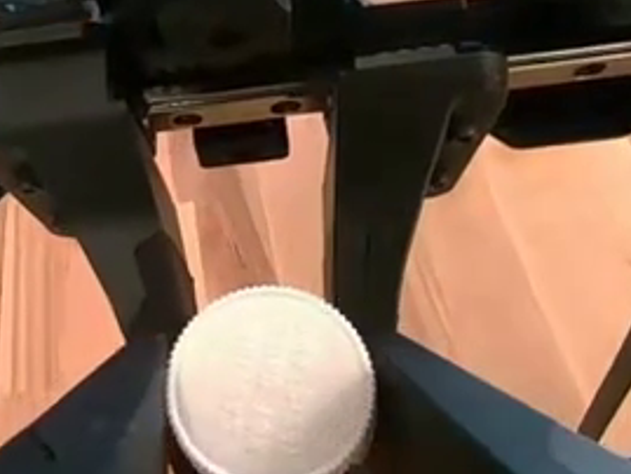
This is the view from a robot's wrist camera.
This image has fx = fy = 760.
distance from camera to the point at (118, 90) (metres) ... 0.15
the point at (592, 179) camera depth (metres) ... 0.47
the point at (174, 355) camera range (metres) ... 0.10
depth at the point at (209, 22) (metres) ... 0.15
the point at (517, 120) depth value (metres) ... 0.18
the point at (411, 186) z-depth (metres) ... 0.16
